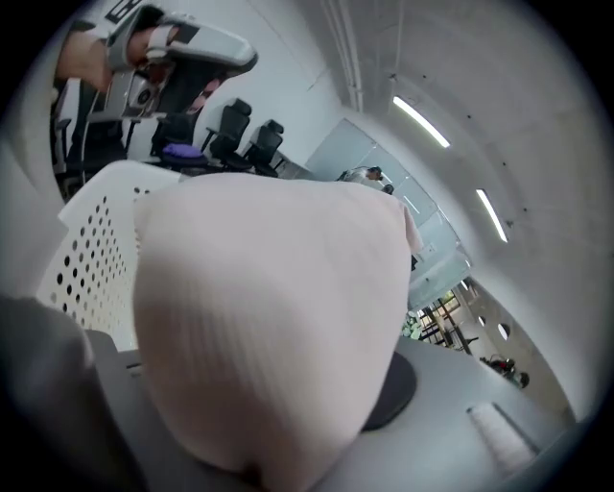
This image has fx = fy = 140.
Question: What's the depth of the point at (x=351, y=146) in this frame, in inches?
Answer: 115.0 in.

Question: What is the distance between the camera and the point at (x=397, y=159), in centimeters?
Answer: 265.4 cm.

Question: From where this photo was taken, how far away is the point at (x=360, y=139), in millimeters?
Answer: 2800 mm.

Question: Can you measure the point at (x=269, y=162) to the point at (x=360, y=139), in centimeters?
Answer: 220.2 cm.

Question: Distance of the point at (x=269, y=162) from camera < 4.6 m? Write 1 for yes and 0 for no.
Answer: 1

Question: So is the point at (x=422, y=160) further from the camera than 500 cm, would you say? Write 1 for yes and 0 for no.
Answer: 0

